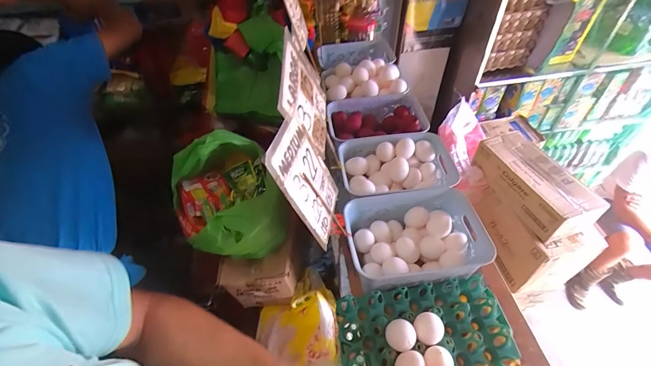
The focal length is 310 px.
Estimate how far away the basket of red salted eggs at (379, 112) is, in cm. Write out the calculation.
Edge pixels: (327, 125), (423, 109)
Actual size ≈ 25.9 cm
Apparent size = √((423 - 327)² + (125 - 109)²) = 97 px
Distance = focal length · actual size / apparent size = 310 · 25.9 / 97 = 82.8 cm
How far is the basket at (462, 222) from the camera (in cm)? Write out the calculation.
Edge pixels: (349, 250), (485, 227)
Actual size ≈ 26.4 cm
Apparent size = √((485 - 349)² + (250 - 227)²) = 138 px
Distance = focal length · actual size / apparent size = 310 · 26.4 / 138 = 59.3 cm
